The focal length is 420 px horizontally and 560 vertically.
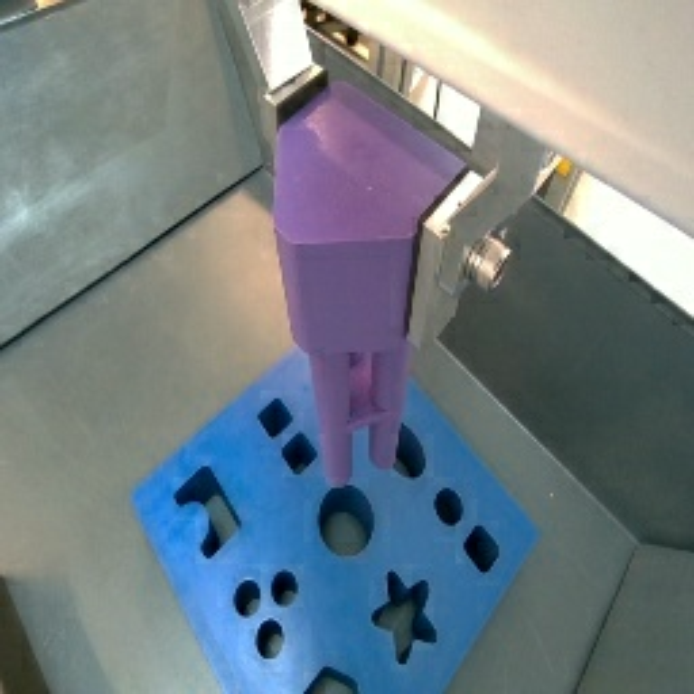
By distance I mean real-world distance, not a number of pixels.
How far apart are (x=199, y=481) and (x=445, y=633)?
0.21 m

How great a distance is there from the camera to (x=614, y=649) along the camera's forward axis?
32.3cm

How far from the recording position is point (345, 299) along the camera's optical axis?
4.81 inches

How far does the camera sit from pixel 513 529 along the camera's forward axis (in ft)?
1.07

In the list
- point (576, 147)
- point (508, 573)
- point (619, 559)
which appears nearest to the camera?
point (576, 147)

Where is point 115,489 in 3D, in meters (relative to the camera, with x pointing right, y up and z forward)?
(-0.200, -0.095, 0.374)

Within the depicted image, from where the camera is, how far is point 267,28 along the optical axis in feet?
0.40

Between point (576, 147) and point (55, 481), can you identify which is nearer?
point (576, 147)

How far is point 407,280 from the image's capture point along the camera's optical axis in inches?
4.64

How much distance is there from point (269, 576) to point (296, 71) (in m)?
0.26

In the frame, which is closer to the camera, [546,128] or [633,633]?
[546,128]

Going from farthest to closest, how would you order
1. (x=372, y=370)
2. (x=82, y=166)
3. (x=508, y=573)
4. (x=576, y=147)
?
(x=82, y=166) → (x=508, y=573) → (x=372, y=370) → (x=576, y=147)

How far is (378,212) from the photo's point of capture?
111mm

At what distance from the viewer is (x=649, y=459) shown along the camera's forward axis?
1.134 feet

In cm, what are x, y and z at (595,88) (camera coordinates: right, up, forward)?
(3.7, 2.8, 6.0)

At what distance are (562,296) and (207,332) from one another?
1.129 feet

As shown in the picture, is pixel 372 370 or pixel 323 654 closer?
pixel 372 370

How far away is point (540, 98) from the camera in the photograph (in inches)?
2.59

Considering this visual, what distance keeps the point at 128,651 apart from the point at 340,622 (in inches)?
6.57

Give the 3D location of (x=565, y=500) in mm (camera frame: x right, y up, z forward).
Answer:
(211, -107, 391)

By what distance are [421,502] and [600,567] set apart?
17.5cm

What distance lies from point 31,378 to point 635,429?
1.831 ft

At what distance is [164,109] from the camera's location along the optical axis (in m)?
0.47
